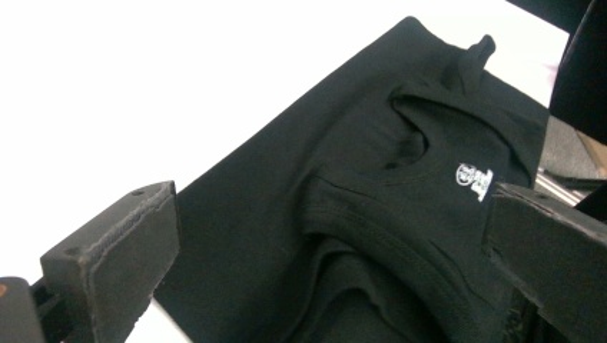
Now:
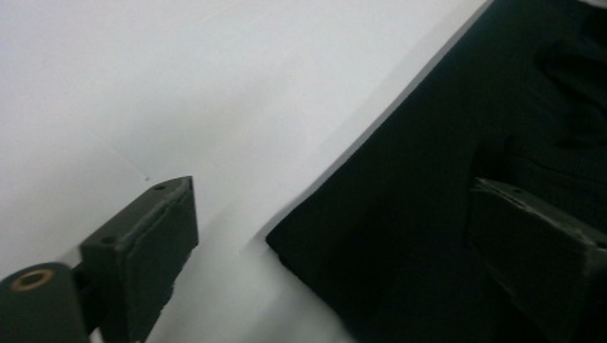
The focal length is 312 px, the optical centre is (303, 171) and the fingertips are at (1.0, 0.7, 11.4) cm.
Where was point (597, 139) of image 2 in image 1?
[410, 161]
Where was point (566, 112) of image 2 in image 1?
[402, 139]
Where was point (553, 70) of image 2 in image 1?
[398, 106]
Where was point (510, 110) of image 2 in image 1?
[351, 142]
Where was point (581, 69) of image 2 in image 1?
[420, 104]
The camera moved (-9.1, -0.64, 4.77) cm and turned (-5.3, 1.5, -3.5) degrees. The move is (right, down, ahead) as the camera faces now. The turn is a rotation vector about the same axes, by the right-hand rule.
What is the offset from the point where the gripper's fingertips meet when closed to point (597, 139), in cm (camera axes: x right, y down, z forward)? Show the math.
Match in image 1: (410, 161)
Lens distortion: small
Without the rotation = (410, 161) rotated by (5.3, -1.5, 3.5) degrees = (403, 138)
Shift in x = 403 - 597 = -194 px
Pixels from centre = 403 - 303 = 100 px
Depth = (focal length * move right - pixels from centre * move ahead) / shift = (312 * (-9.1) - 100 * 4.77) / (-194) = (-2839.2 - 477) / (-194) = -3316.2 / (-194) = 17.1 cm
Right of the camera ≈ 16.3 cm
Down from the camera ≈ -1.8 cm
From the fingertips = (right, down, depth) - fingertips = (16.3, -1.8, 17.1) - (1.0, 0.7, 11.4) = (15.3, -2.5, 5.7) cm
Between the fingers? no
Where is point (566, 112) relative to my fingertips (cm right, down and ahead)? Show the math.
Match in image 1: (402, 139)
Lens distortion: small
Without the rotation = (402, 139) rotated by (5.3, -1.5, 3.5) degrees = (397, 116)
Shift in x = 397 - 566 = -169 px
Pixels from centre = 397 - 303 = 94 px
Depth = (focal length * move right - pixels from centre * move ahead) / shift = (312 * (-9.1) - 94 * 4.77) / (-169) = (-2839.2 - 448.38) / (-169) = -3287.58 / (-169) = 19.5 cm
Right of the camera ≈ 16.6 cm
Down from the camera ≈ -3.8 cm
From the fingertips = (right, down, depth) - fingertips = (16.6, -3.8, 19.5) - (1.0, 0.7, 11.4) = (15.6, -4.5, 8.1) cm
Between the fingers? no
